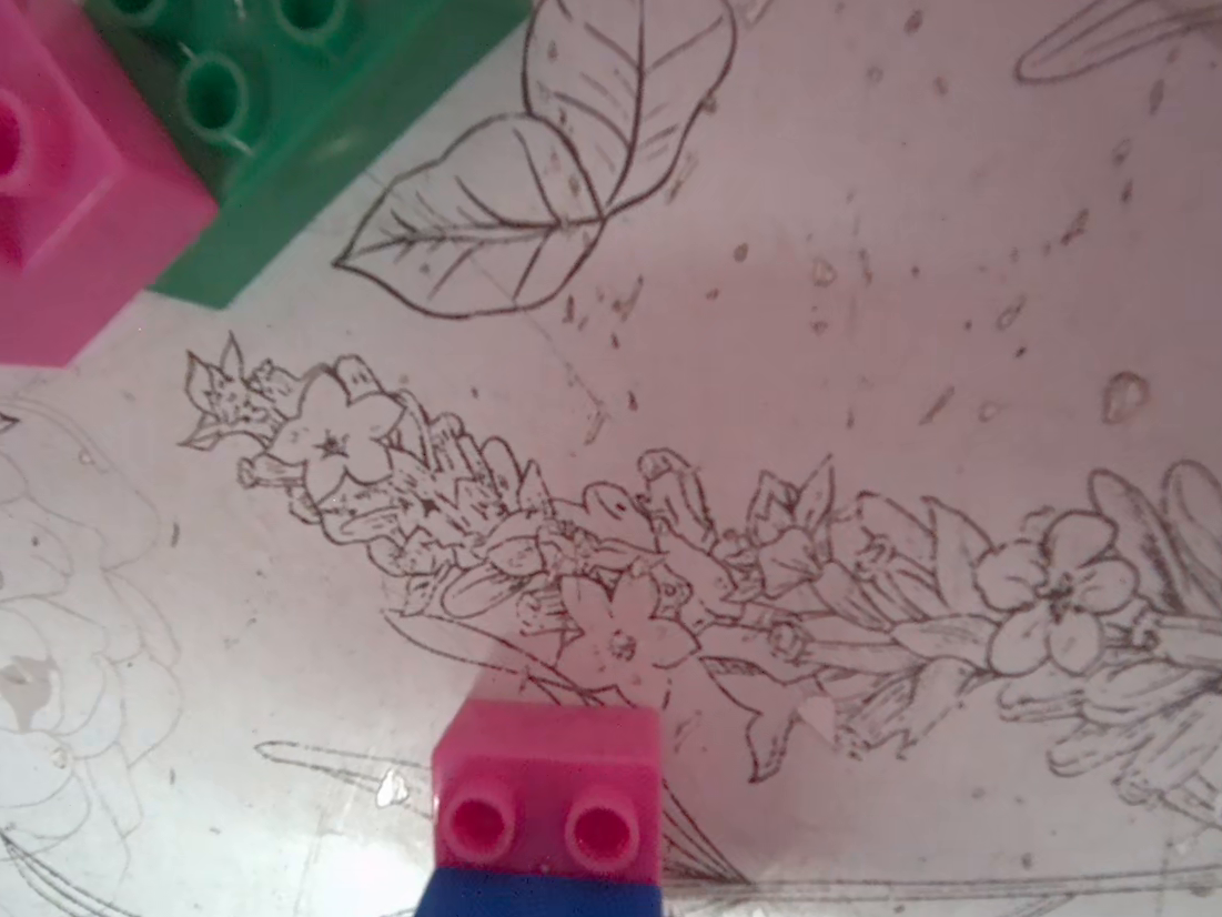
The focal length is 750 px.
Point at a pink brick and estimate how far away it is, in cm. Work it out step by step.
Location: (549, 778)
Opposite edges: (434, 784), (660, 796)
Span in the image = √((660 − 434)² + (796 − 784)²) = 226 px
True span ≈ 3.2 cm
Distance from the camera = focal length × true span / span in the image = 750 × 3.2 / 226 = 10.6 cm
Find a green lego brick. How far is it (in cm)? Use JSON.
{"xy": [291, 16], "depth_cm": 9.0}
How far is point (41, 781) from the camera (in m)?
0.136
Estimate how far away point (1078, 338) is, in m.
0.102
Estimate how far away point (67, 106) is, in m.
0.079
